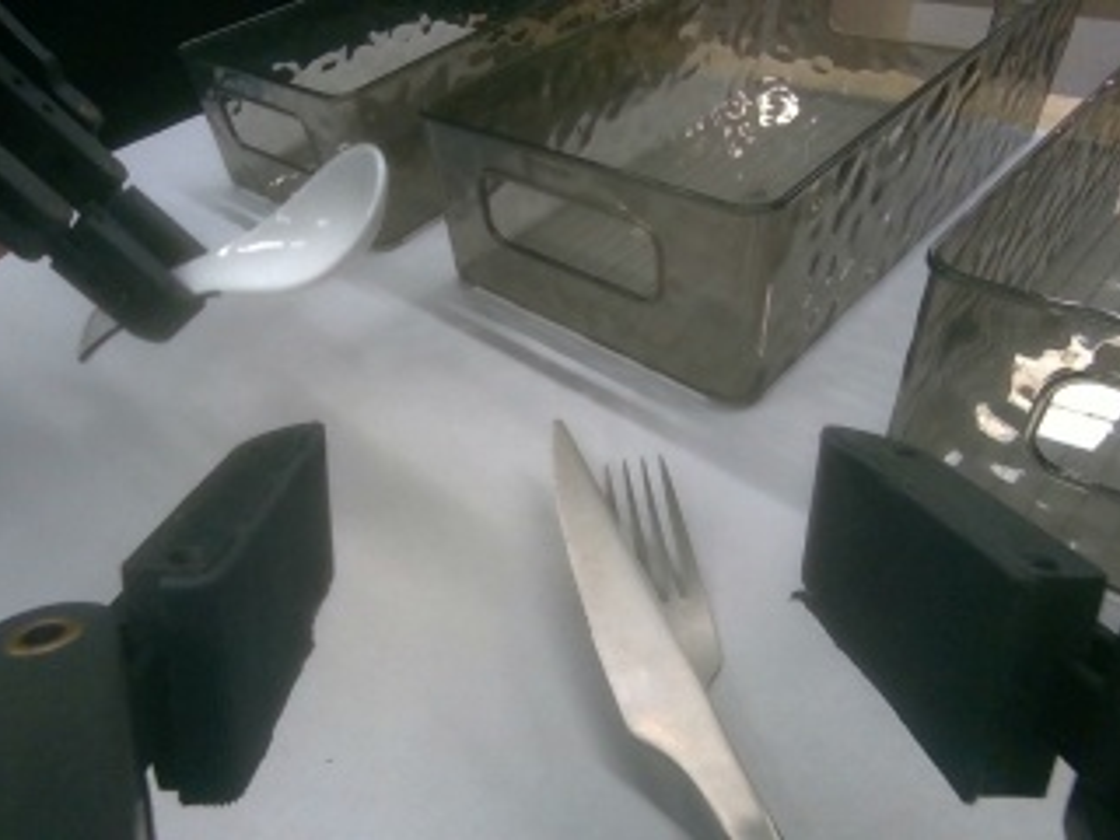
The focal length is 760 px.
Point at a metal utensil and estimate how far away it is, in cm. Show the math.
Location: (663, 701)
Endpoints: (603, 662), (669, 628)
Span in pixels = √((669 - 603)² + (662 - 628)²) = 74 px
Real span ≈ 1.8 cm
Distance = focal length · real span / span in pixels = 760 · 1.8 / 74 = 18.5 cm
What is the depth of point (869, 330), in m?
0.281
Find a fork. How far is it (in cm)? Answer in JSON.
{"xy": [656, 533], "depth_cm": 22.6}
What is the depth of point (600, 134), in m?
0.371
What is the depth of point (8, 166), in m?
0.204
